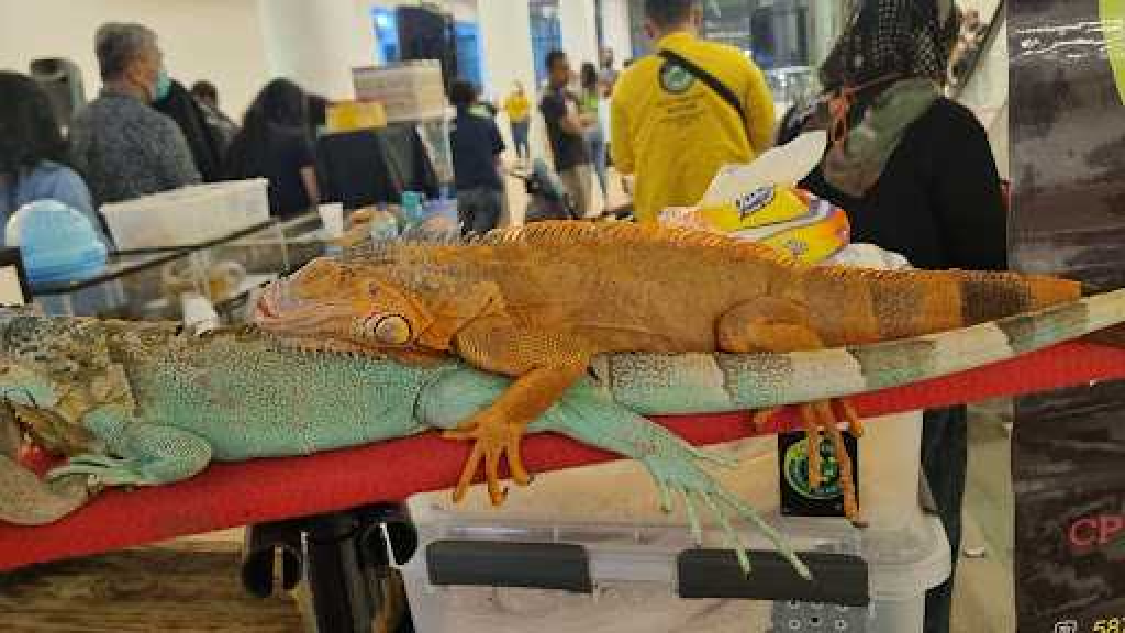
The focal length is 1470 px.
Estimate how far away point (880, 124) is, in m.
3.073
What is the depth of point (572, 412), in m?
2.181
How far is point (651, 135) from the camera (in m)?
4.559
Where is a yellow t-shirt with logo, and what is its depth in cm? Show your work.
Pixel: (686, 121)
Endpoints: (633, 203), (743, 56)
Size in the image = sqrt((743 - 633)**2 + (203 - 56)**2) = 184 px
Physical size ~ 56.5 cm
Depth = focal length * physical size / size in the image = 1470 * 56.5 / 184 = 451.4 cm
